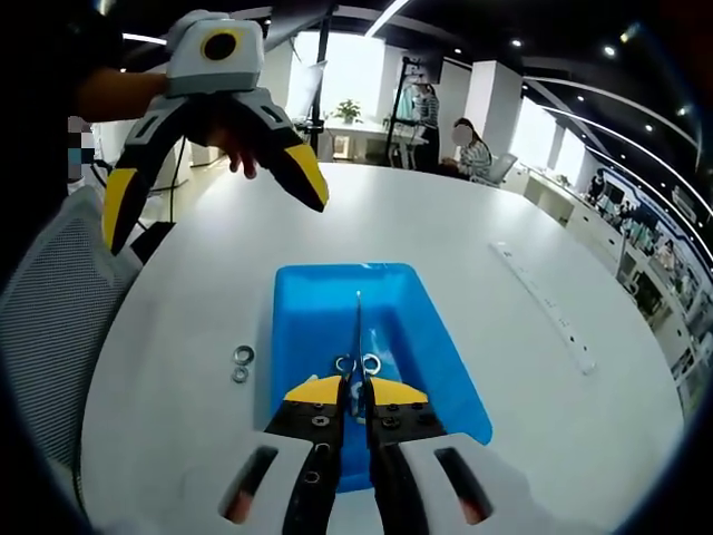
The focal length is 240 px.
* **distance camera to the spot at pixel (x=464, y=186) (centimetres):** 70
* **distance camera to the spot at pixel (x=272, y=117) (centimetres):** 14
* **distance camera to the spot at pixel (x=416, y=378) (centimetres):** 18
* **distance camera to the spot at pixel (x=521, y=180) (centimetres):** 232
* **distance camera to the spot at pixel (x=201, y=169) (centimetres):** 291
